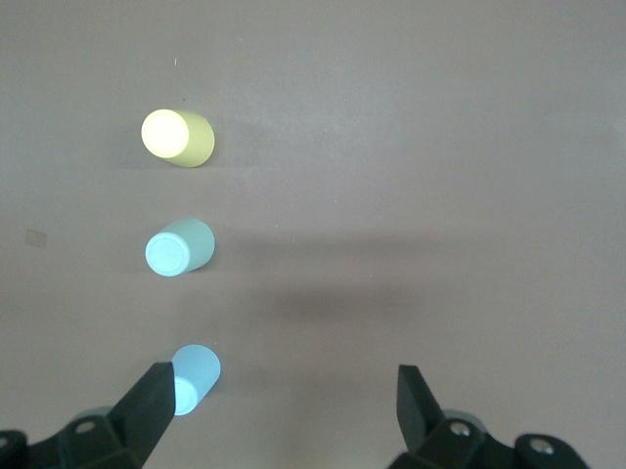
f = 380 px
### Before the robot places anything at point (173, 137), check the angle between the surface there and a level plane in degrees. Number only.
10

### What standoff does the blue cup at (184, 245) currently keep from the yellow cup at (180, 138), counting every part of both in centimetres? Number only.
6.9

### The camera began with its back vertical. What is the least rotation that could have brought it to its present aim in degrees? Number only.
81

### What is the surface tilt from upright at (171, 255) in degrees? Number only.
88

